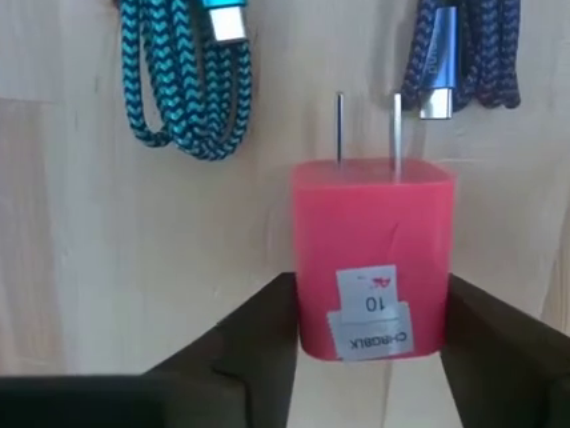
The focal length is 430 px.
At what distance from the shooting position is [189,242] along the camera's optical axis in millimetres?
119

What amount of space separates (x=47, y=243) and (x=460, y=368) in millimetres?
106

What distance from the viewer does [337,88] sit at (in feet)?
0.355

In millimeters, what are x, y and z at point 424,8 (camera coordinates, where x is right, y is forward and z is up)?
(31, 93, 46)

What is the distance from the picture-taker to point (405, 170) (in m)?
0.095

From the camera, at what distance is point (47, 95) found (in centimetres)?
11.0

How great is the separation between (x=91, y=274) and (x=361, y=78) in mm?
88

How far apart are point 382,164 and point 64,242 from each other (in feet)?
0.279

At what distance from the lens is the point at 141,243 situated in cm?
11.9

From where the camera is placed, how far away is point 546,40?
0.104m

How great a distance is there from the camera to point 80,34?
0.107m

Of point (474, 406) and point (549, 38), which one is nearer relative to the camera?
point (474, 406)

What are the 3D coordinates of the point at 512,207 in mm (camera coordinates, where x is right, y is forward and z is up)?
(63, 115, 2)

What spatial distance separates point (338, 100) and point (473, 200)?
4.6cm

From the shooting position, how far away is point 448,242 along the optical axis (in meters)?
0.085

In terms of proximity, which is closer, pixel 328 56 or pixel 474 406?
pixel 474 406
